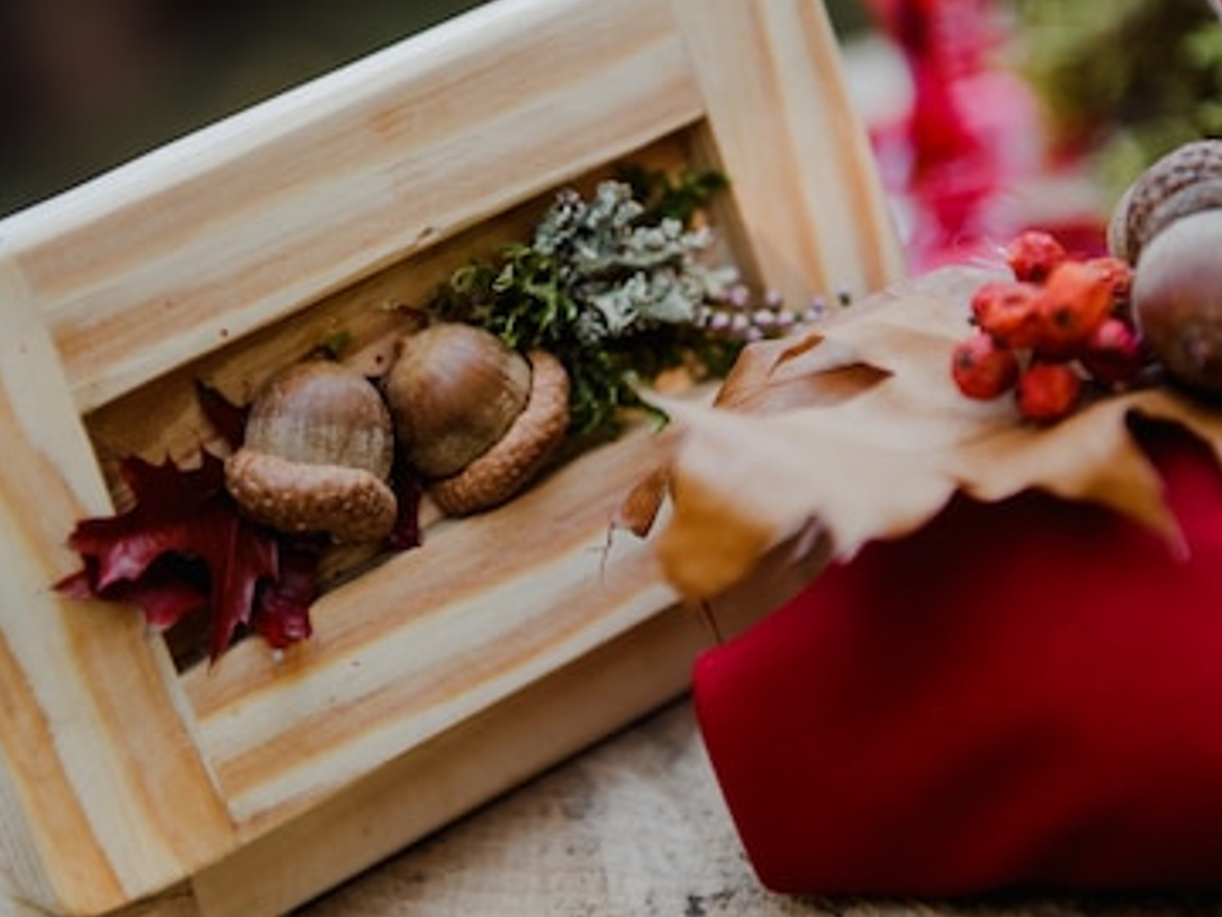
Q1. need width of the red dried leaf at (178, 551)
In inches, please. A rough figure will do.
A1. It measures about 1 in.

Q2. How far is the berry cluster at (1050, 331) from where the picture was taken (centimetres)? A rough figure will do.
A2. Its depth is about 33 cm.

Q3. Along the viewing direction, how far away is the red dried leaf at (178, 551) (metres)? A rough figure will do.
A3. The camera is 0.35 m from the red dried leaf at (178, 551).

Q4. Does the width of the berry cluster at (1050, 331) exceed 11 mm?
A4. Yes

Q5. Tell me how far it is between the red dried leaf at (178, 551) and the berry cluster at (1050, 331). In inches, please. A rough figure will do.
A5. Roughly 4 in.

